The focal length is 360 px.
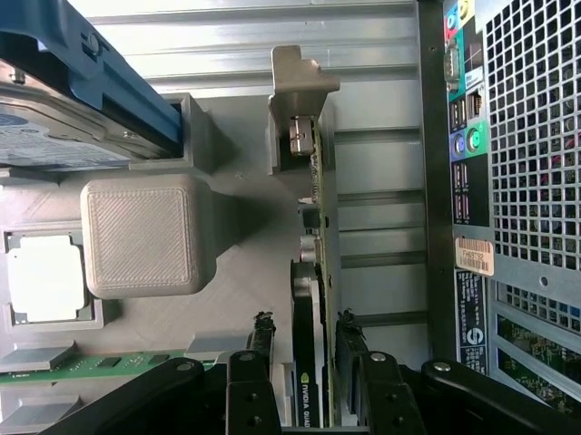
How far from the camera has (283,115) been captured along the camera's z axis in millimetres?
132

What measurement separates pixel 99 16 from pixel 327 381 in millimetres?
250

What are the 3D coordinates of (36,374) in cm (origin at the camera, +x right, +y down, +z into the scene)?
(-14.1, 8.6, 19.7)

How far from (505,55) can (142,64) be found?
0.663 feet

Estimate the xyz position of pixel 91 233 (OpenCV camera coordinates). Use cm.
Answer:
(-4.6, 0.3, 8.2)

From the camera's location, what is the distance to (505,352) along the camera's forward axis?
7.98 inches

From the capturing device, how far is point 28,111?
0.100 meters

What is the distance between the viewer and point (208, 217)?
0.090 metres

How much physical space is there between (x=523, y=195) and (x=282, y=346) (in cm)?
15.7

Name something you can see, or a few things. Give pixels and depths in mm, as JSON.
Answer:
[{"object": "gpu", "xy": [309, 291], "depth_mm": 151}]

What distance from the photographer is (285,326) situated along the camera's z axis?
226 millimetres

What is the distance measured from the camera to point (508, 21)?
15.4cm

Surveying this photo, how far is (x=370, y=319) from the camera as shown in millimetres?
232

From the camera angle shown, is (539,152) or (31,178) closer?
(539,152)

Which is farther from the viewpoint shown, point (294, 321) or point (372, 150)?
point (372, 150)

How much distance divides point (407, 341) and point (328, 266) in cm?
11.6

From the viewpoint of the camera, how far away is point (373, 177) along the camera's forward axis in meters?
0.229

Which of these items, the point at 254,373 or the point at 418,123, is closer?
the point at 254,373
